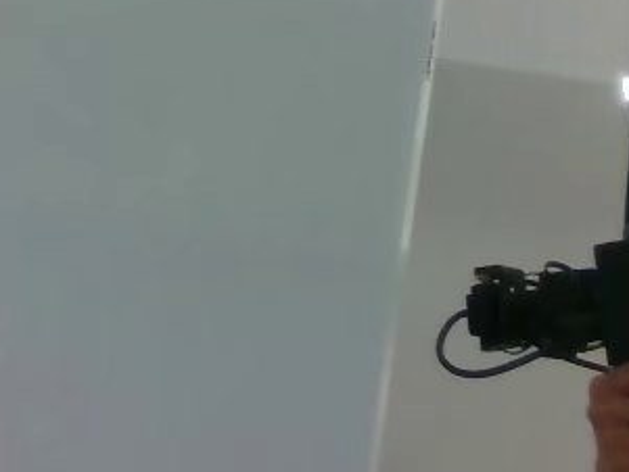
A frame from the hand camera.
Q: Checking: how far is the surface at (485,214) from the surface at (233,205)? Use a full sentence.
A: The straight-line distance between the surface at (485,214) and the surface at (233,205) is 1.28 m.
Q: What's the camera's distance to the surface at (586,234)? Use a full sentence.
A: In camera coordinates, the surface at (586,234) has a depth of 2.10 m.
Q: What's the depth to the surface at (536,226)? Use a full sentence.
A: The photo places the surface at (536,226) at a depth of 2.11 m.
